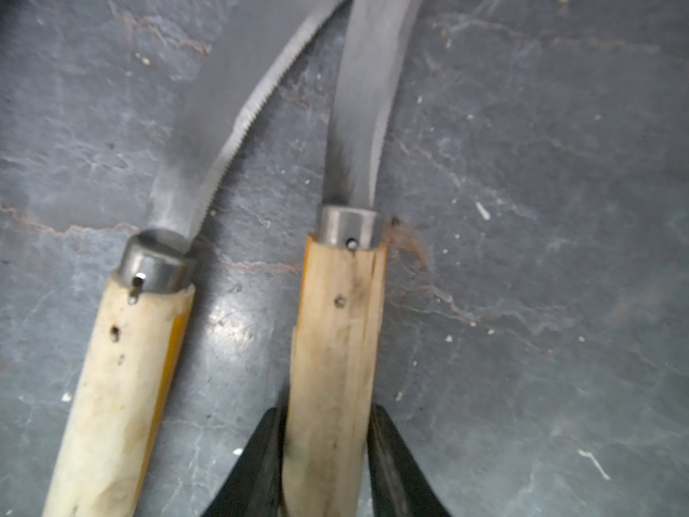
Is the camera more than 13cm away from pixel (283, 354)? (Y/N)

N

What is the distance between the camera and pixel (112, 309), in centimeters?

6.7cm

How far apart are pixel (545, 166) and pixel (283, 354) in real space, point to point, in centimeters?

9.1cm

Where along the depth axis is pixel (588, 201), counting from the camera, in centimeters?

8.6cm

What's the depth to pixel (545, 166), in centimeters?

8.4cm

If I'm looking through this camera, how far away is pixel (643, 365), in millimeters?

97mm

